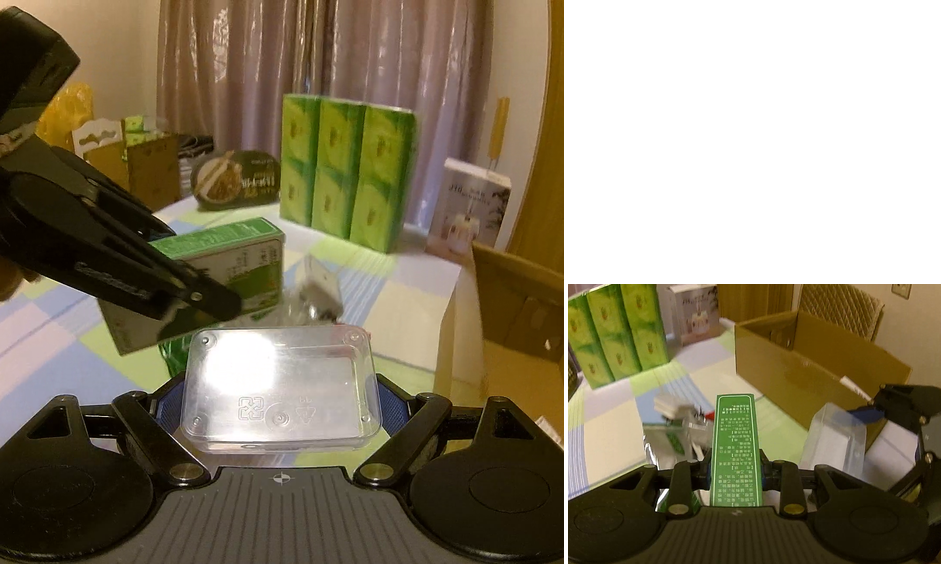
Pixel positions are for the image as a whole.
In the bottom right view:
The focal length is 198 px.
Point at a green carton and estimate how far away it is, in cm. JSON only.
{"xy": [735, 448], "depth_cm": 12.0}
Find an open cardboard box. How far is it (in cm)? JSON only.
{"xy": [806, 369], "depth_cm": 28.1}
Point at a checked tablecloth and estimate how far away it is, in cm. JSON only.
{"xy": [608, 427], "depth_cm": 35.3}
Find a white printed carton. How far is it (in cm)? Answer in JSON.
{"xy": [696, 310], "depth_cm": 52.7}
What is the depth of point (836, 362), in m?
0.452
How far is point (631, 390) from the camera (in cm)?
43.7
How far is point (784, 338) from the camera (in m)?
0.499
